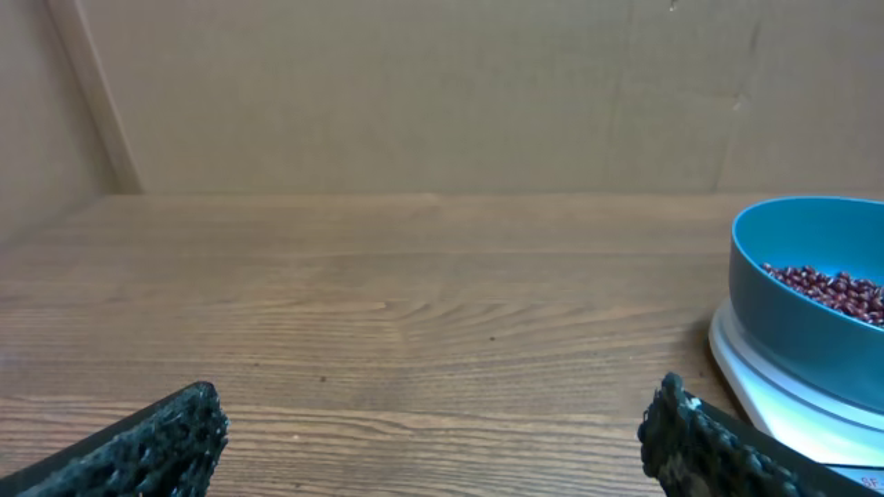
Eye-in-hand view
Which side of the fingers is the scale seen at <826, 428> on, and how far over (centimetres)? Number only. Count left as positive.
-21.6
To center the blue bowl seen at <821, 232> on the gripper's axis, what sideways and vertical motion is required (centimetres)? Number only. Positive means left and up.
(-28.2, -6.2)
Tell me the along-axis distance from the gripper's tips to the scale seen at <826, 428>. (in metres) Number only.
0.110
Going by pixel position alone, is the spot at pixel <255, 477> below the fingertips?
yes
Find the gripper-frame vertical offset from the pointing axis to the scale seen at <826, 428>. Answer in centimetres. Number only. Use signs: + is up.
-12.9
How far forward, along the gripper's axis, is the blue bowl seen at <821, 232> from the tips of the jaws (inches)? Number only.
9.2
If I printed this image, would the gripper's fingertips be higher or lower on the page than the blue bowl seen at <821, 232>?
lower
